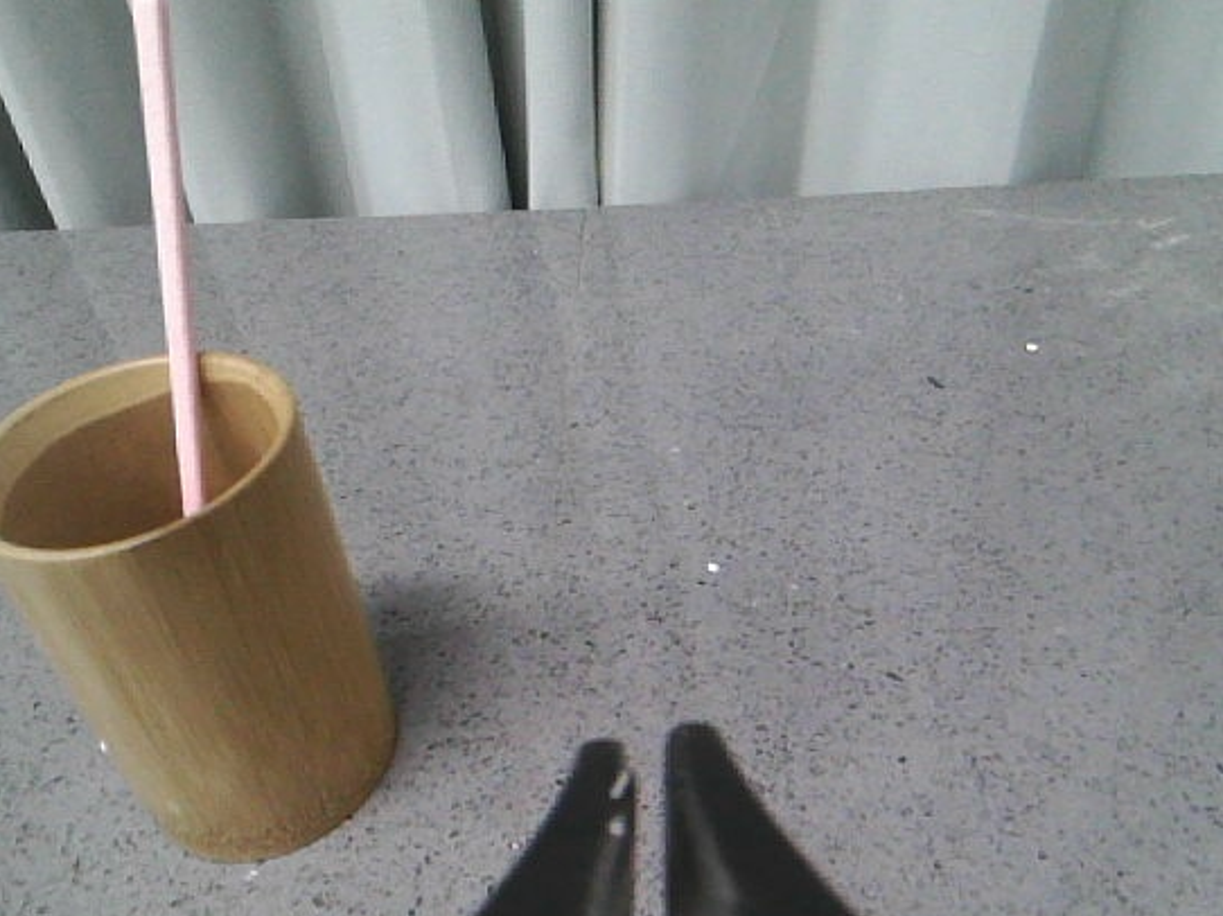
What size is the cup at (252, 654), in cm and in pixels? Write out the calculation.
True size ≈ 14.6 cm
Edge pixels: (77, 380), (352, 811)
Apparent size = √((352 − 77)² + (811 − 380)²) = 511 px
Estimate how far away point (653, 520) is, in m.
0.438
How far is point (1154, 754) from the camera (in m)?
0.343
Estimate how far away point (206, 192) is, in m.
0.647
